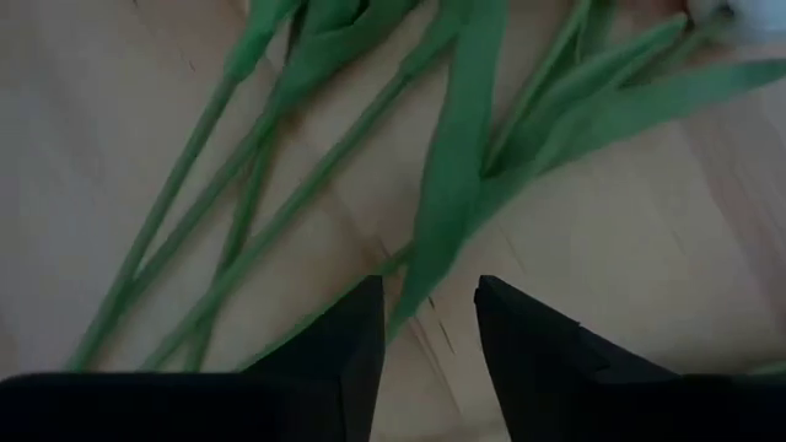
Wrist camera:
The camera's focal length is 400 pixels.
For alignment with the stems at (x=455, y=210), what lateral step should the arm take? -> Right 0.8 centimetres.
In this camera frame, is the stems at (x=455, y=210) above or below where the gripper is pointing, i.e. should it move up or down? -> Up.
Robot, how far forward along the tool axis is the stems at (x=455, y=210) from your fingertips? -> About 2.1 centimetres.
